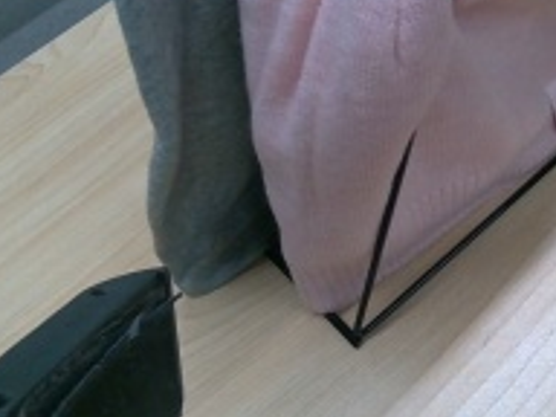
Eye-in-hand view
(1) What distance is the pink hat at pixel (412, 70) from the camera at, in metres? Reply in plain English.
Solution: The pink hat at pixel (412, 70) appears at a camera distance of 0.17 m.
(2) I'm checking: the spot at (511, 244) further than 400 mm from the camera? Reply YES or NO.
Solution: NO
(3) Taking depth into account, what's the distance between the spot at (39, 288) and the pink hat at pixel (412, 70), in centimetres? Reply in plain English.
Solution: The spot at (39, 288) and the pink hat at pixel (412, 70) are 25 cm apart.
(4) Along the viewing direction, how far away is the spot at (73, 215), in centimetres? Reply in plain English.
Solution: The spot at (73, 215) has a depth from the camera of 36 cm.
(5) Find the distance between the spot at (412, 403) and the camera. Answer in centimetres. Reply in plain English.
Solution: The spot at (412, 403) appears at a camera distance of 25 cm.
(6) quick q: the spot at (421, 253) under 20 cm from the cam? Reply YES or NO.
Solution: NO
